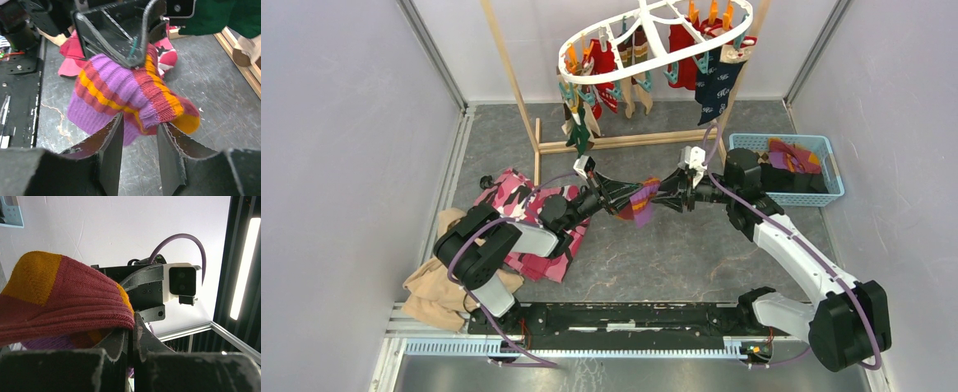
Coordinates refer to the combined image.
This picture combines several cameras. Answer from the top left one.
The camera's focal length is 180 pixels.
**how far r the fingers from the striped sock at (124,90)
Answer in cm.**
3.0 cm.

